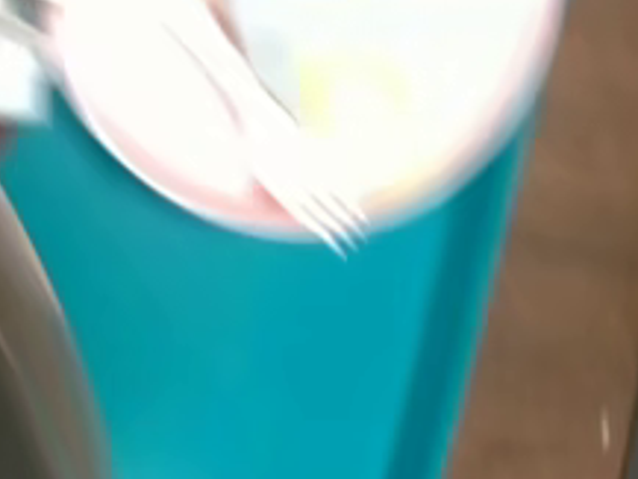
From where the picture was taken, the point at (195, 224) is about 35 cm away.
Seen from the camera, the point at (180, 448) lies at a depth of 36 cm.
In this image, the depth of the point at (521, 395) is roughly 41 cm.
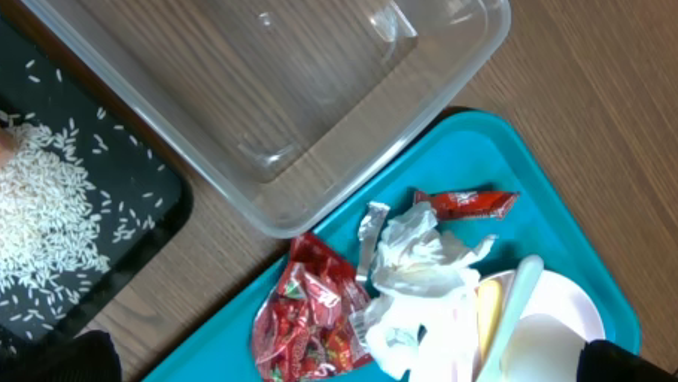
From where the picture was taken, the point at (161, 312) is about 34 cm away.
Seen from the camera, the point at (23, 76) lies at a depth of 29 cm.
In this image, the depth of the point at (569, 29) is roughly 38 cm.
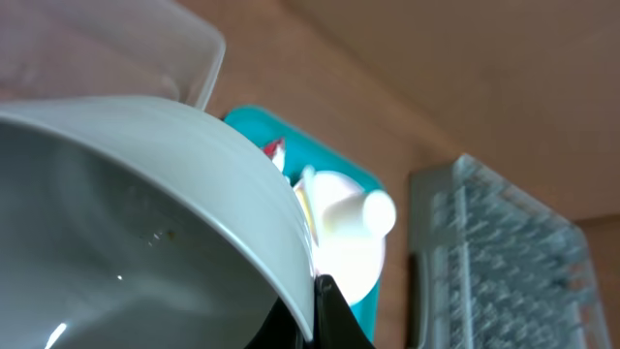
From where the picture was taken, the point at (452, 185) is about 53 cm away.
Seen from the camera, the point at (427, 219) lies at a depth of 54 cm.
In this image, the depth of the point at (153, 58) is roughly 39 cm.
